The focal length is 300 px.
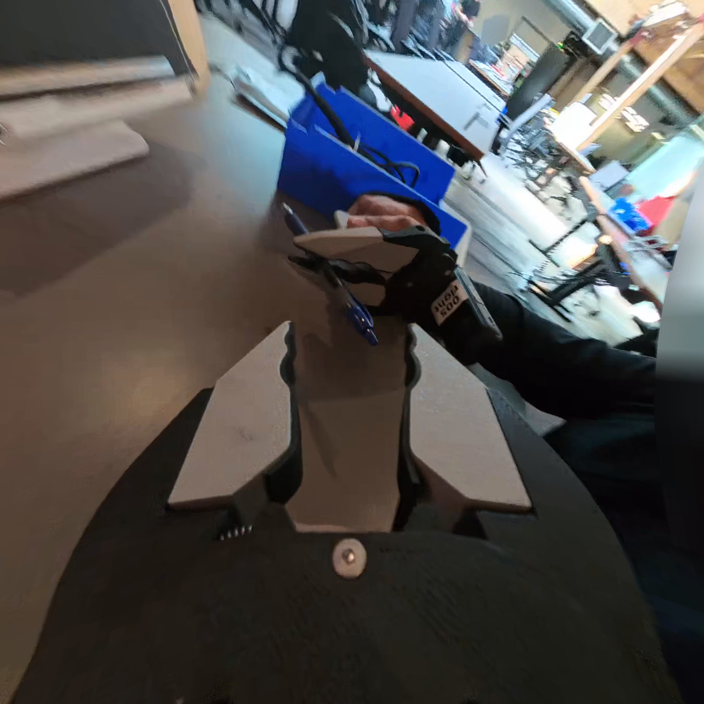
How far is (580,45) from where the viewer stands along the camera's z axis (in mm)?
4769

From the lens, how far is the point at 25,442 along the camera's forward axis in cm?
17.6

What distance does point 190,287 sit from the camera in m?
0.283

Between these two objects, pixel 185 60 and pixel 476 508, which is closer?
pixel 476 508

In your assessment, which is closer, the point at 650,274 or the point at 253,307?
the point at 253,307

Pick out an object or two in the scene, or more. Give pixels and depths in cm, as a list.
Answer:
- brown table (133, 304): 24.9 cm
- blue bin (343, 152): 37.5 cm
- dark sleeve (571, 373): 40.5 cm

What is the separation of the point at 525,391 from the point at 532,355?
0.203 ft

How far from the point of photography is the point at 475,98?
251.9 cm

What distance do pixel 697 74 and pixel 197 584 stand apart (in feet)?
27.944

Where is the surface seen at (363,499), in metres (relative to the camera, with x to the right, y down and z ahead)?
(0.010, 0.128, 0.255)

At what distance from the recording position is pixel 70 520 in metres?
0.168

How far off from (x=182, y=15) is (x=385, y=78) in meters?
1.518

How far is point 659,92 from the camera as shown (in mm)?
4965

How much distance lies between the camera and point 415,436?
0.076 meters

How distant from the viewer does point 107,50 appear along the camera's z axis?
233mm

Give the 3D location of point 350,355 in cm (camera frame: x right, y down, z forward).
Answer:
(-0.1, 0.4, 33.4)

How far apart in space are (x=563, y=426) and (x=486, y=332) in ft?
0.865

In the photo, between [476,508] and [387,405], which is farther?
[387,405]
